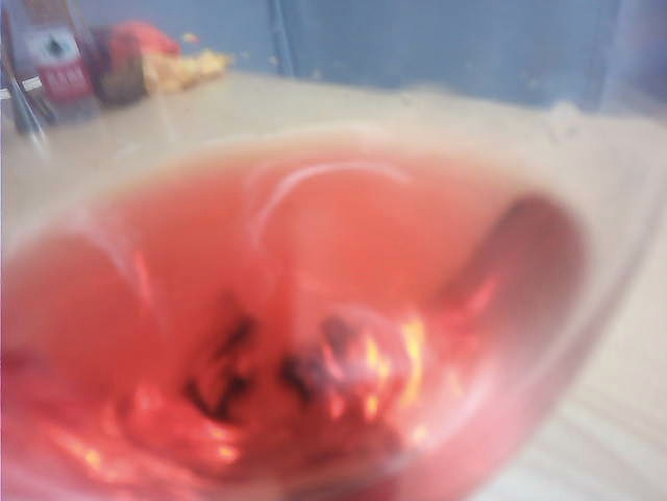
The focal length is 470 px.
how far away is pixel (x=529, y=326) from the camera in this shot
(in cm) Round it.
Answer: Roughly 24 cm.
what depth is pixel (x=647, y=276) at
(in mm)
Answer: Roughly 271 mm from the viewpoint.
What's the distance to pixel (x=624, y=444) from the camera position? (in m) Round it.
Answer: It's 0.19 m away.
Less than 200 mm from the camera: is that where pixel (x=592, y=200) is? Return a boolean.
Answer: False
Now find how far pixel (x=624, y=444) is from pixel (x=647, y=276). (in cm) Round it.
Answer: Somewhere around 12 cm.
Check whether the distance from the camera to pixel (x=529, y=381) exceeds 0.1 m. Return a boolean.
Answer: True
